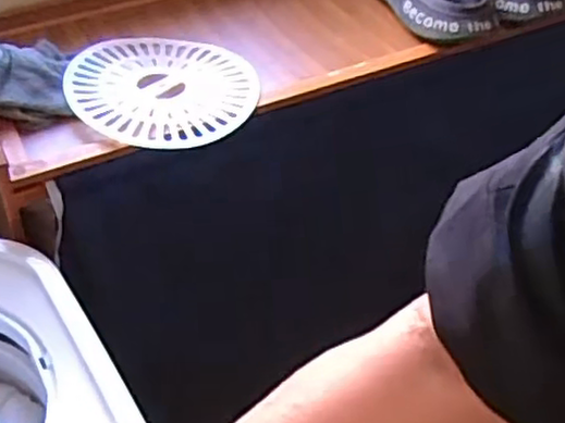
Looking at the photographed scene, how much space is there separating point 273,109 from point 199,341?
0.916ft

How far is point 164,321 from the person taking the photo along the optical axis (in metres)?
0.809

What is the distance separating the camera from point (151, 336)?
2.645ft

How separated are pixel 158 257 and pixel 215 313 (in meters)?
0.090

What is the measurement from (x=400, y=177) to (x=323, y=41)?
0.725 ft

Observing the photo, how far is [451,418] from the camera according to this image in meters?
0.338

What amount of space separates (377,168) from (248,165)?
0.492 ft

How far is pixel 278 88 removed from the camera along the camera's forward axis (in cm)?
87.2

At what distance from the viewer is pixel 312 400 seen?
1.143ft

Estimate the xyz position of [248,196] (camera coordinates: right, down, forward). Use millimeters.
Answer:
(-41, -18, 846)

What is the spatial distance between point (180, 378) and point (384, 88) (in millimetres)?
416

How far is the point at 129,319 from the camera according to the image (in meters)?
0.795

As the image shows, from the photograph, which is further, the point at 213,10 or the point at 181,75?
the point at 213,10

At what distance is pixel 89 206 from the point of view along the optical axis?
770mm

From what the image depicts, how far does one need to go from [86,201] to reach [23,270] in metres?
0.098

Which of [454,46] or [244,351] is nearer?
[244,351]

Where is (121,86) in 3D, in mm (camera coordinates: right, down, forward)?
(-190, -147, 840)

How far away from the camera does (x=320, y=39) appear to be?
3.195ft

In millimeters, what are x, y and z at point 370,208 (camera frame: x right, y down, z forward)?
(97, -5, 868)

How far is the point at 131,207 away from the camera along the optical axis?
2.595 ft
